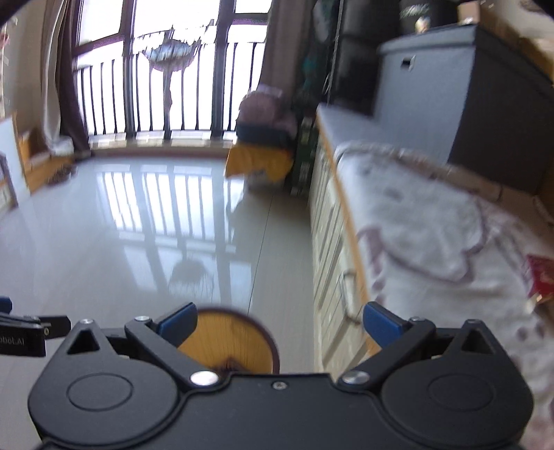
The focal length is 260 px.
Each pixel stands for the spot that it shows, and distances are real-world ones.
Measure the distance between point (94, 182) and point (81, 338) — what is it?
1974 millimetres

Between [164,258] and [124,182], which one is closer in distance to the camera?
[164,258]

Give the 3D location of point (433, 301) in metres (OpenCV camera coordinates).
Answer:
(0.131, 0.063, 0.181)

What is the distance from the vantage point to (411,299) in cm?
18.4

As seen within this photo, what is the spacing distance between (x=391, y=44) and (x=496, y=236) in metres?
0.827

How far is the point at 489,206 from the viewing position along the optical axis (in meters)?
0.381

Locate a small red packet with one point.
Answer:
[540, 278]

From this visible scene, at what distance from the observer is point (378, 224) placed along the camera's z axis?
0.270 meters

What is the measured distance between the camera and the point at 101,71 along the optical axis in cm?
160.2

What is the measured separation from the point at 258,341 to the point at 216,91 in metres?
1.833

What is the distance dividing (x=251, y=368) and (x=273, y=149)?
3.495ft

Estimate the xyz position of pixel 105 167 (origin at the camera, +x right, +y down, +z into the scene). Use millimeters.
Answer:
(-1426, -501, 1773)

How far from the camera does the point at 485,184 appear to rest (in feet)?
1.430

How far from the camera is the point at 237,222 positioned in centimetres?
123.9

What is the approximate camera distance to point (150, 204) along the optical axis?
1326 mm

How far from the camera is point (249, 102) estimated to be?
1243 millimetres

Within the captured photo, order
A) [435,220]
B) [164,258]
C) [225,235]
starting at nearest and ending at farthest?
[435,220], [164,258], [225,235]
